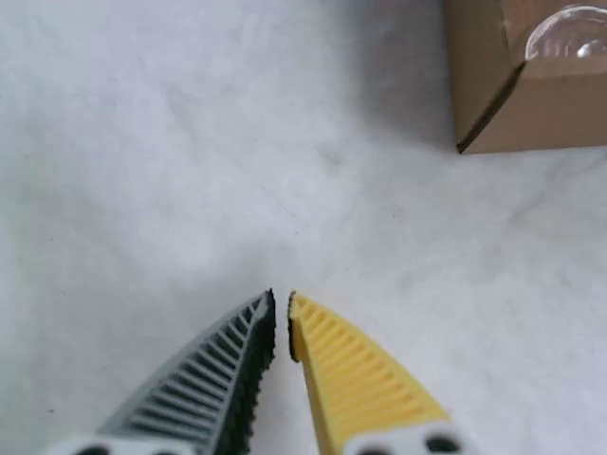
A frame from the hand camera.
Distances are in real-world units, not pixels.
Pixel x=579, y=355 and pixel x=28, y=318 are 22.2 centimetres apart.
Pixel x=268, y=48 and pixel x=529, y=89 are 11.6 centimetres apart.
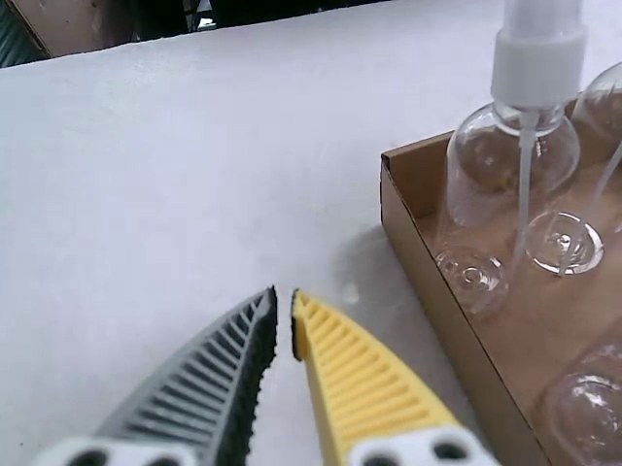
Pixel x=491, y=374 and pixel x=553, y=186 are 6.5 centimetres apart.
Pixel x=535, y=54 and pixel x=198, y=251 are 18.8 centimetres apart.
